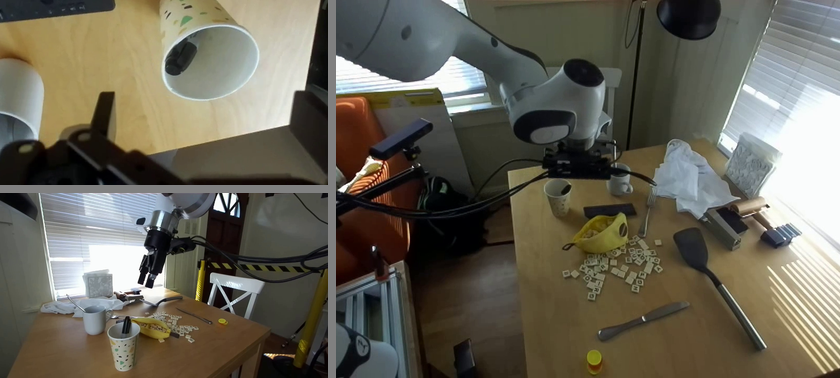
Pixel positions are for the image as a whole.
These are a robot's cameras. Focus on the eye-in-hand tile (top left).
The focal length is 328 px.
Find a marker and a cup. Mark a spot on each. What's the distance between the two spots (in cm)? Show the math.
Marker: pixel (181, 57), depth ≈ 27.2 cm
Cup: pixel (189, 9), depth ≈ 29.7 cm
Gap across the image ≈ 4.5 cm
Depth gap = 29.7 − 27.2 = 2.5 cm
Straight-line distance = √(gap across the image² + depth gap²) = √(4.5² + 2.5²) = 5.1 cm
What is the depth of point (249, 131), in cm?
53.1
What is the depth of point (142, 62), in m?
0.418
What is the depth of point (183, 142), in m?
0.527
